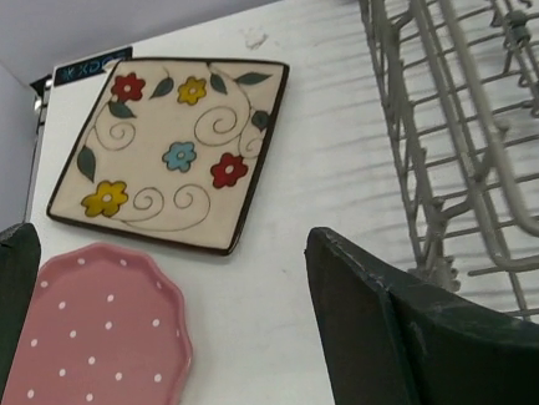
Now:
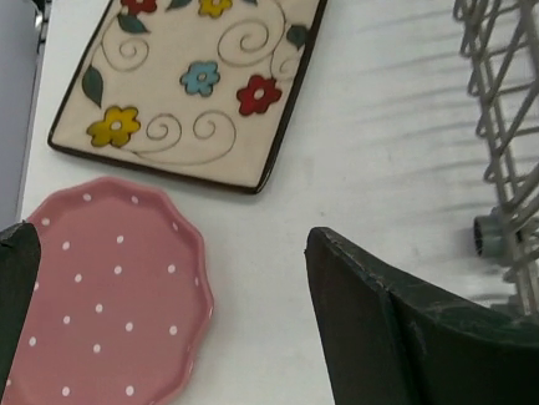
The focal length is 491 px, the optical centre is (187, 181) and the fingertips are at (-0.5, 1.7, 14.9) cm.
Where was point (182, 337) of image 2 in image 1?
[165, 384]
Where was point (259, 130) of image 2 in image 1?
[230, 200]
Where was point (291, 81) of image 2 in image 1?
[256, 158]
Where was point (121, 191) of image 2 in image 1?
[111, 255]
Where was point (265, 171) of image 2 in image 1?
[235, 235]
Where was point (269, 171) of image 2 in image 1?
[238, 235]
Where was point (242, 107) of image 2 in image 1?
[215, 181]
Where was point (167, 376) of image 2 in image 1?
out of view
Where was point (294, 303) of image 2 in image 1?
[262, 350]
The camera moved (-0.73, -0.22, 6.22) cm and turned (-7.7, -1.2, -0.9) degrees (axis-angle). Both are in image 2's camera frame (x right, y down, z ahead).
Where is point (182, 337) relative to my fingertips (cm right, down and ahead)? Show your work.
Same point in image 1: (165, 384)
Lens distortion: small
Corrected for the turn = (165, 384) rotated by (7.7, 1.2, 0.9) degrees = (174, 310)
Shift in y = 310 - 337 = -27 px
Pixels from centre = 310 - 181 = 129 px
Depth = (focal length × move down - pixels from centre × move ahead) / shift = (491 × (-0.22) - 129 × 6.22) / (-27) = (-108.02 - 802.38) / (-27) = -910.4 / (-27) = 33.7 cm
Right of the camera = (x - centre x) × depth / focal length = (182 - 187) × 33.7 / 491 = -0.3 cm
Down from the camera = (y - centre y) × depth / focal length = (337 - 181) × 33.7 / 491 = 10.7 cm
Offset = (right, down, depth) - fingertips = (-0.3, 10.7, 33.7) - (-0.5, 1.7, 14.9) = (0.2, 9.0, 18.8) cm
Between the fingers? no
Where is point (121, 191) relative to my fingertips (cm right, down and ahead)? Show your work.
Same point in image 1: (111, 255)
Lens distortion: small
Corrected for the turn = (111, 255) rotated by (7.7, 1.2, 0.9) degrees = (122, 187)
Shift in y = 187 - 191 = -4 px, too small to triangulate
Estimated depth ≈ 39.5 cm
Right of the camera = (x - centre x) × depth / focal length = (121 - 187) × 39.5 / 491 = -5.3 cm
Down from the camera = (y - centre y) × depth / focal length = (191 - 181) × 39.5 / 491 = 0.8 cm
Offset = (right, down, depth) - fingertips = (-5.3, 0.8, 39.5) - (-0.5, 1.7, 14.9) = (-4.8, -0.9, 24.6) cm
Between the fingers? no
